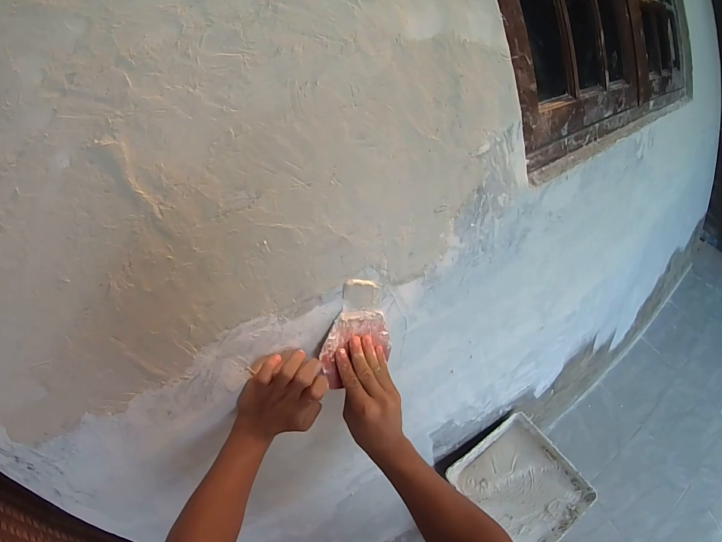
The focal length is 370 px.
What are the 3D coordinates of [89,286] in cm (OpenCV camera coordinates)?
(-25.0, 1.0, 27.1)

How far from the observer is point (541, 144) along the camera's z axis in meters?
0.513

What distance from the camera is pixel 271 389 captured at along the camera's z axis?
406 millimetres

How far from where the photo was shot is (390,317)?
1.570 ft

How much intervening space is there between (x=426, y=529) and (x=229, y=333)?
331mm

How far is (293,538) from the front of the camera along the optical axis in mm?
775

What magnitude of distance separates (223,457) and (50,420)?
23.5cm

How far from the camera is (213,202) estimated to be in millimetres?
302

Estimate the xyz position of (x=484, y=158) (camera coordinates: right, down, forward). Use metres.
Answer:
(0.157, -0.140, 0.426)

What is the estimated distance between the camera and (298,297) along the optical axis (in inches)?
15.62

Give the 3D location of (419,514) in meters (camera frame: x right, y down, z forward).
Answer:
(0.082, 0.284, 0.363)

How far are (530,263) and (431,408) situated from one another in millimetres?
331

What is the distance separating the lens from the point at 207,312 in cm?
35.1

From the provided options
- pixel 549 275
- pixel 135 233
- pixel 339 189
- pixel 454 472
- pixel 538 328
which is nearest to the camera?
pixel 135 233

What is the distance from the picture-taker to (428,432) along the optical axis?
2.375ft

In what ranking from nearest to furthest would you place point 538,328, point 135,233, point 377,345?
point 135,233, point 377,345, point 538,328

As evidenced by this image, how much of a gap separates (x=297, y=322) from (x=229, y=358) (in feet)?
0.294

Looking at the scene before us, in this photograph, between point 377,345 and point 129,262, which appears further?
point 377,345

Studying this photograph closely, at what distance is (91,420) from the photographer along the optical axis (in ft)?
1.100

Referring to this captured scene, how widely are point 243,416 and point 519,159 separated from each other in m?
0.499

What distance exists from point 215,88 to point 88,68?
0.109 meters

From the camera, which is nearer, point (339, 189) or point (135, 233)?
point (135, 233)
